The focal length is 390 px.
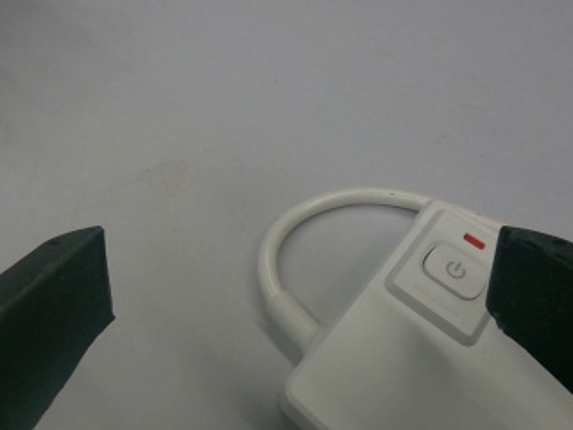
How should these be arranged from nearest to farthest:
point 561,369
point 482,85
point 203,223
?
point 561,369 < point 203,223 < point 482,85

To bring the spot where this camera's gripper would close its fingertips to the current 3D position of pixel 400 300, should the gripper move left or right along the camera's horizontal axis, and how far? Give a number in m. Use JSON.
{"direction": "right", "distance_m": 0.032}

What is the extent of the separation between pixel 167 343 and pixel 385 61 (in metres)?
0.19

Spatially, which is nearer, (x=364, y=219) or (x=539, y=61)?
(x=364, y=219)

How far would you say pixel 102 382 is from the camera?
12.2cm

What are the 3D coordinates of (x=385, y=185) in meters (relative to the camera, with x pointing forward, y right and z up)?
(0.173, 0.043, 0.013)

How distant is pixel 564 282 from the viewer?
74mm

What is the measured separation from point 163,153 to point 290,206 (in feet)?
0.21

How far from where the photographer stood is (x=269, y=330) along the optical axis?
134 mm

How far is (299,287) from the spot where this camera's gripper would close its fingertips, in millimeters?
36

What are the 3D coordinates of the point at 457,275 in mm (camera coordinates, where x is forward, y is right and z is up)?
(121, 51, -18)

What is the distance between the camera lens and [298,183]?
171 mm

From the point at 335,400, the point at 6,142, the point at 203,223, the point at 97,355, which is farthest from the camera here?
the point at 6,142

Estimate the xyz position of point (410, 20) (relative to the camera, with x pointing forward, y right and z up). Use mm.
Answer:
(248, 78, 122)

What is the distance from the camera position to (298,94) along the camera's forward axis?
205 mm

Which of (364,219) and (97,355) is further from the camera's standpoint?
(364,219)

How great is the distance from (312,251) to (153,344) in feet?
0.22

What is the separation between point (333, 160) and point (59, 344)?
138 mm

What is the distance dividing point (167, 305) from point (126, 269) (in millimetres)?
23

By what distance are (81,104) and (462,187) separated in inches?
7.48

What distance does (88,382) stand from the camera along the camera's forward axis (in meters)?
0.12

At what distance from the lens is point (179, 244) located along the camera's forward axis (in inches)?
5.95

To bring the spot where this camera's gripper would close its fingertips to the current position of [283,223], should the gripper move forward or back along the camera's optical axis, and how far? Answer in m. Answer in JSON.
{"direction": "forward", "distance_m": 0.038}

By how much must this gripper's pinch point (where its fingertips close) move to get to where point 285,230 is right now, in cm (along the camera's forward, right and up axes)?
(3.7, -0.2, 0.1)

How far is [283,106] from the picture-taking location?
0.20 metres

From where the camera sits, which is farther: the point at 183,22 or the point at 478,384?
the point at 183,22

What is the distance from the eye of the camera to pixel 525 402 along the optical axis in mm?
104
